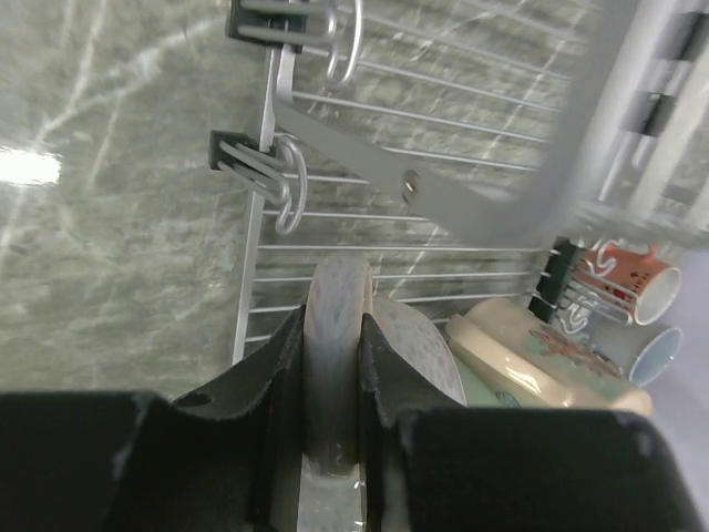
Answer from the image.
The camera sees the point at [564, 139] at a depth of 7 cm.
From where the picture was taken, the point at [109, 193] is about 26 cm away.
Measured in 3D, the distance from the point at [228, 400] to the point at [162, 282] is 26 cm.
The image puts the point at [162, 282] at a depth of 30 cm.
The scene depth at the point at [279, 433] is 7 cm.
The point at [279, 433] lies at a distance from the point at [230, 145] of about 18 cm.
In this image, the depth of the point at [273, 95] is roughly 20 cm.
